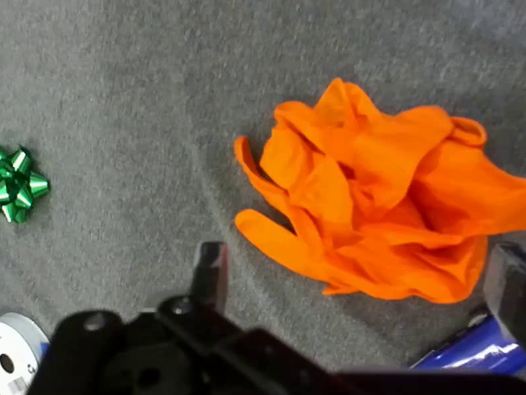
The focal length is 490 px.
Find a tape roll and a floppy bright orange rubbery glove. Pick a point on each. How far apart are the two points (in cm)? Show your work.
Tape roll: at (10, 336), depth ≈ 44.5 cm
Floppy bright orange rubbery glove: at (388, 188), depth ≈ 23.4 cm
Difference in the image plane ≈ 31.9 cm
Depth difference = 44.5 - 23.4 = 21.1 cm
Distance = sqrt(difference in the image plane^2 + depth difference^2) = sqrt(31.9^2 + 21.1^2) = 38.2 cm
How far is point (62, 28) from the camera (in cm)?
36.2
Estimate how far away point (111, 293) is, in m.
0.402
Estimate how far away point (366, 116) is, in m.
0.253
